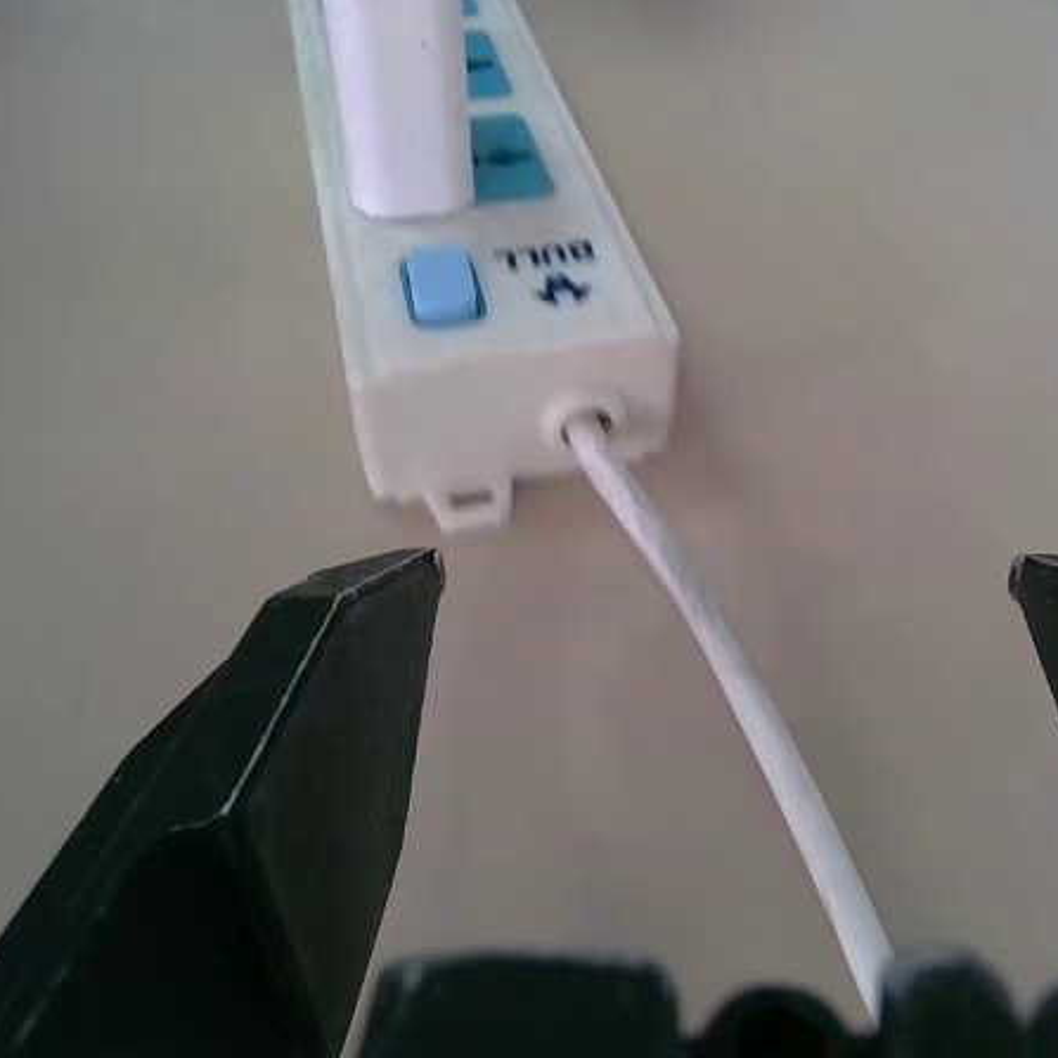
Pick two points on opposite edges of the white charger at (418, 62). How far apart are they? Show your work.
Real size: about 2.2 cm
Opposite edges: (334, 74), (465, 56)
Size in pixels = sqrt((465 - 334)^2 + (74 - 56)^2) = 132 px
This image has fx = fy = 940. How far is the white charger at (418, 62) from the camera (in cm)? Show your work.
Depth = focal length * real size / size in pixels = 940 * 2.2 / 132 = 15.7 cm
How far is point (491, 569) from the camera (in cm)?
18.4
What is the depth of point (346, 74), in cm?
15.8
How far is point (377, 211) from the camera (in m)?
0.175
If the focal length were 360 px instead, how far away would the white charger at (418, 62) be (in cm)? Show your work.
Depth = focal length * real size / size in pixels = 360 * 2.2 / 132 = 6.0 cm
